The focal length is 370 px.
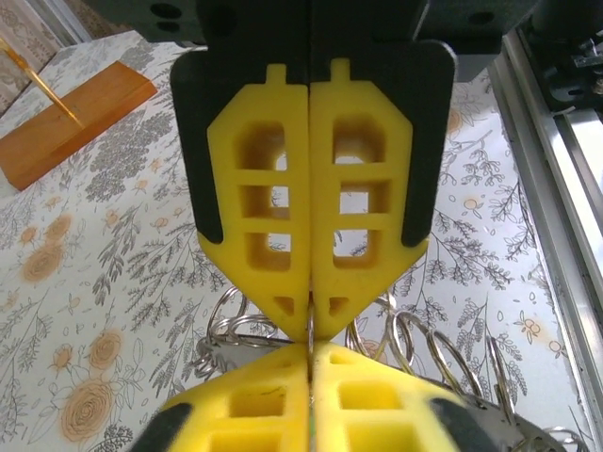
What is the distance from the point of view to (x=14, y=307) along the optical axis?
33.3 cm

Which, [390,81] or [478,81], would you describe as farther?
[478,81]

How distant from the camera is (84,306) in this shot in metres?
0.312

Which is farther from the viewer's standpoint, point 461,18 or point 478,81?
point 478,81

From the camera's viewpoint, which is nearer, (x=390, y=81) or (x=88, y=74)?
(x=390, y=81)

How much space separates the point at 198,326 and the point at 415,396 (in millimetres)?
235

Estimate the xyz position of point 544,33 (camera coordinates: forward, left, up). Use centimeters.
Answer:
(32.7, -21.5, 17.4)

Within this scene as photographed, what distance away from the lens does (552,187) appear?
0.263m

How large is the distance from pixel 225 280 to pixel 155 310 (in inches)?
2.40

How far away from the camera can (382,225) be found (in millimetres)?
78

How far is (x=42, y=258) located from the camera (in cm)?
36.2

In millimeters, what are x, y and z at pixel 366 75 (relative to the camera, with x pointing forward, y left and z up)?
(67, -11, 28)

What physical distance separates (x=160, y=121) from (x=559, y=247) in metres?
0.428

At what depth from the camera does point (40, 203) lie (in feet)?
1.370

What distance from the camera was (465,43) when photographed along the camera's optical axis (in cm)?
9.7

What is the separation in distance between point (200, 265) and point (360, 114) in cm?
26.0

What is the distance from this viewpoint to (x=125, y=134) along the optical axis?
455mm

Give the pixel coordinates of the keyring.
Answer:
[309,340]
